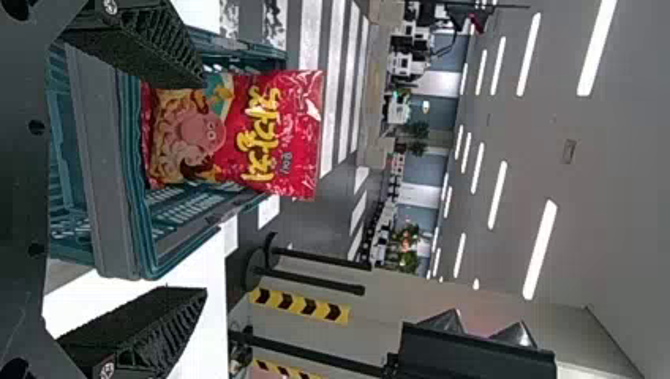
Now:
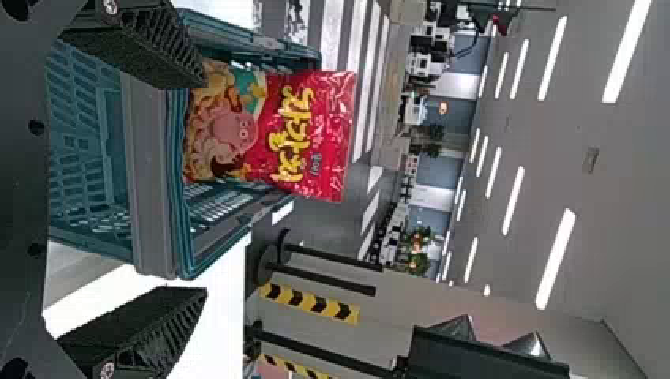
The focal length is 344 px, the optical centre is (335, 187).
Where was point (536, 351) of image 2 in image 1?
[523, 340]
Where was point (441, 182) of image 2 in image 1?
[428, 179]
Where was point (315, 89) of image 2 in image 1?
[282, 88]
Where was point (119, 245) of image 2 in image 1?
[81, 249]
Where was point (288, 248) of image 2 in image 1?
[276, 252]
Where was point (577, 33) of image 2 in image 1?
[551, 28]
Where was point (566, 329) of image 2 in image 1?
[552, 317]
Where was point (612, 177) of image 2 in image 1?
[589, 167]
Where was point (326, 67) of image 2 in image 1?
[306, 68]
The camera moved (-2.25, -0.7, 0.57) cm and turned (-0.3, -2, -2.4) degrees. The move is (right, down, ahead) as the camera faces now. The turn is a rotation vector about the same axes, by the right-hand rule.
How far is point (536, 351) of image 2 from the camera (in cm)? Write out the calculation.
In image 1: (523, 340)
Lens distortion: small
Corrected for the turn = (523, 340) rotated by (0.3, 2, 2.4) degrees = (532, 349)
Disparity in x = 532 - 536 = -4 px, too small to triangulate
Estimated depth ≈ 169.4 cm
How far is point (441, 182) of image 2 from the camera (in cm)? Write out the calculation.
In image 1: (428, 179)
Lens distortion: small
Corrected for the turn = (428, 179) rotated by (0.3, 2, 2.4) degrees = (441, 181)
Disparity in y = 181 - 182 = -1 px, too small to triangulate
Estimated depth ≈ 1271.0 cm
